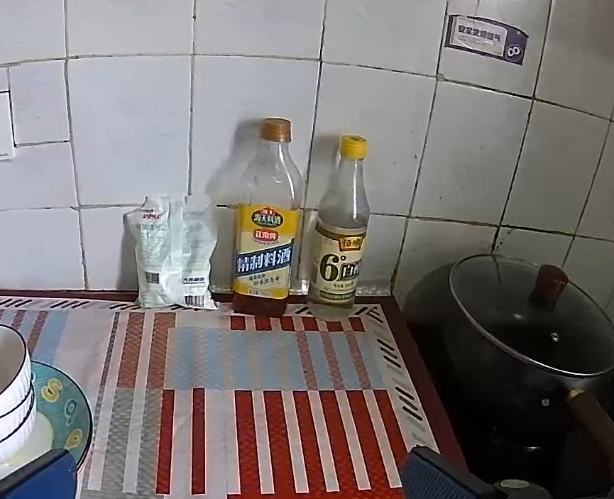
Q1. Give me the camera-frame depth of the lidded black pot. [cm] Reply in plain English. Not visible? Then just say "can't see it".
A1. 59.0 cm, roughly.

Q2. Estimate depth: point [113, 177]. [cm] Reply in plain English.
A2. It's roughly 64.4 cm from the lens.

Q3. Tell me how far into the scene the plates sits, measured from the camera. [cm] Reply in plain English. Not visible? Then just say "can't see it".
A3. Depth: 46.5 cm.

